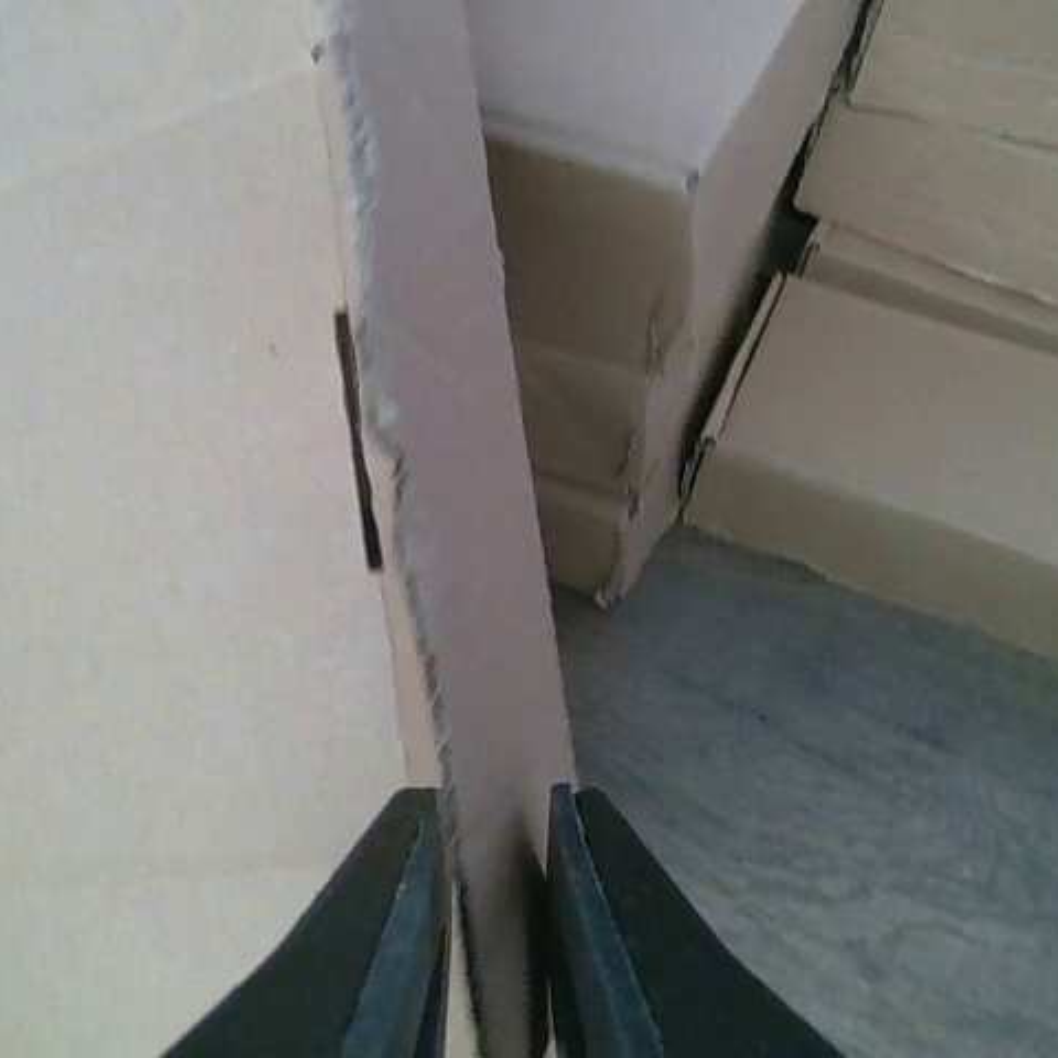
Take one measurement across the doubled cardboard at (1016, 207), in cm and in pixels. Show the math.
Actual span ~ 5.0 cm
Opposite edges: (992, 280), (1036, 148)
Apparent span = sqrt((1036 - 992)**2 + (280 - 148)**2) = 139 px
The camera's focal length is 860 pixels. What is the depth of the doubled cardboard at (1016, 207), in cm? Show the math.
Depth = focal length * actual span / apparent span = 860 * 5.0 / 139 = 30.9 cm
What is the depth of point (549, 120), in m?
0.19
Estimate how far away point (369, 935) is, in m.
0.06
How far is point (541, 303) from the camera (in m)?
0.23
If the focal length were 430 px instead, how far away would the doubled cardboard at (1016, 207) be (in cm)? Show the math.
Depth = focal length * actual span / apparent span = 430 * 5.0 / 139 = 15.5 cm
